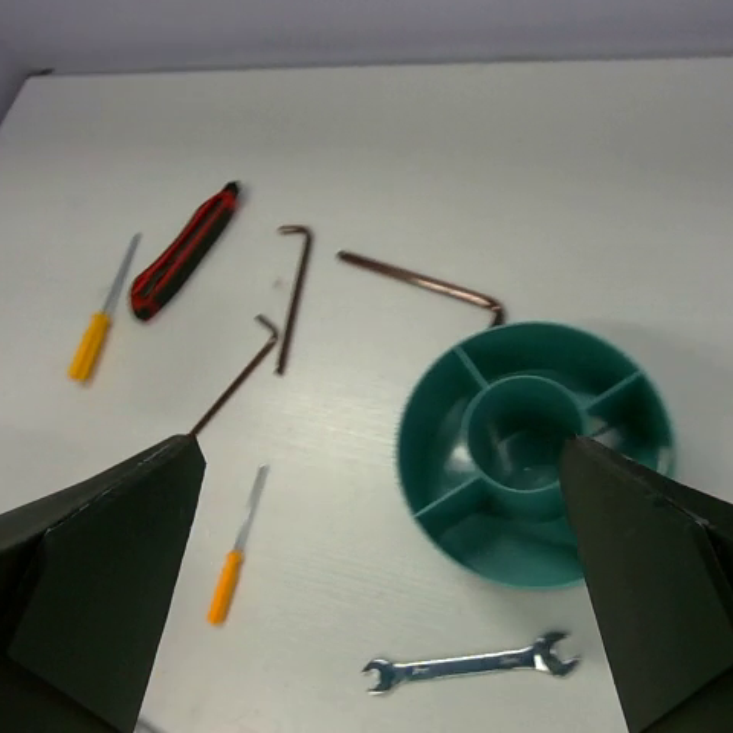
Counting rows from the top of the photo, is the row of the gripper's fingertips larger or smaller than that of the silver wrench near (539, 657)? smaller
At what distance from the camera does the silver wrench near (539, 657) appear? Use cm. 36.2
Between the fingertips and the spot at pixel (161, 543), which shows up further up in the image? the fingertips
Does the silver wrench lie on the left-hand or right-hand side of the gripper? right
